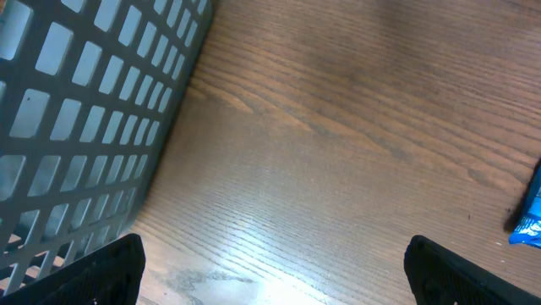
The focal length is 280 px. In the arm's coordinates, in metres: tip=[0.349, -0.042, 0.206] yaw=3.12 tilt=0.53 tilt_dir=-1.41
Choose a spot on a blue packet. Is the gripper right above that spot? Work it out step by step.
Blue packet: pixel (527, 233)
Where the gripper would land: (291, 195)
Gap right in the image ≈ 0.233 m
Gap up in the image ≈ -0.030 m
Image right, in the arm's axes = (cos(yaw), sin(yaw)) = (cos(3.12), sin(3.12)) = (-1.000, 0.022)
Image up, in the arm's axes = (-sin(yaw), cos(yaw)) = (-0.022, -1.000)
Move = gap right · image right + gap up · image up = 0.233 · (-1.000, 0.022) + (-0.030) · (-0.022, -1.000) = (-0.232, 0.035) m
Target = tip + move = (0.349, -0.042) + (-0.232, 0.035) = (0.117, -0.007) m
Length of the move = √((-0.232)² + 0.035²) = 0.235 m
Lined up (within 0.02 m)? 0.235 ≥ 0.02, so no
